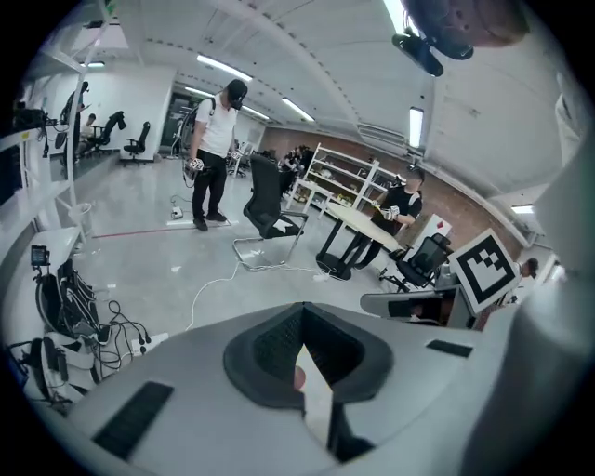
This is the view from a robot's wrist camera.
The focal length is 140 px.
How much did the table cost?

The photo can't show what the table cost, so I can't tell.

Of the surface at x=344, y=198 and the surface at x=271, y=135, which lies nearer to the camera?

the surface at x=344, y=198

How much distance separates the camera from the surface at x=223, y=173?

1.35 meters

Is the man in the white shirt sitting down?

No, the man in the white shirt is standing.

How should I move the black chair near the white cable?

Hold it firmly by its frame and lift it clear of the cable so it doesn't snag.

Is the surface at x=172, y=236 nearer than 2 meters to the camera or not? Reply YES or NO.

YES

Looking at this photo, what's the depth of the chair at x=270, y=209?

1.14 meters

